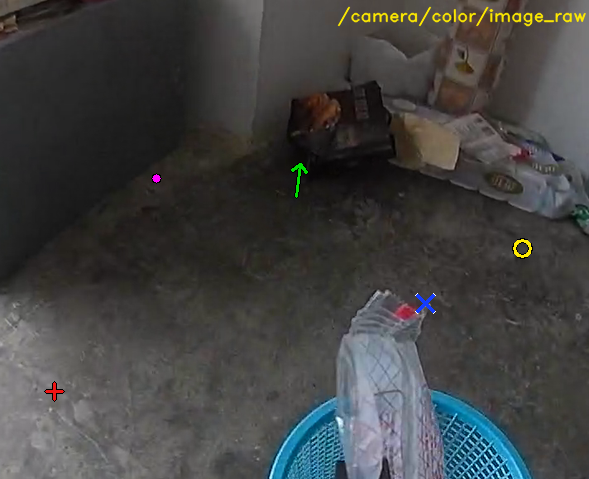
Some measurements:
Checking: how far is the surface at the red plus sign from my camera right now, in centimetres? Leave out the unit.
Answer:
66.6
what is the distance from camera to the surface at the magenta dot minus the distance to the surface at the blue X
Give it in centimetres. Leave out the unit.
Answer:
20.2
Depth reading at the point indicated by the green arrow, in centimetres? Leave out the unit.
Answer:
112.8
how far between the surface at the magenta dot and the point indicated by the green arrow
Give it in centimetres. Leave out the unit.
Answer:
31.2
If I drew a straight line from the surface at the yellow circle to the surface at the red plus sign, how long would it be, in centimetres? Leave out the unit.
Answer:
91.8
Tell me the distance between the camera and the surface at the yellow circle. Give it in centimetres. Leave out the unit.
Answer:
100.0
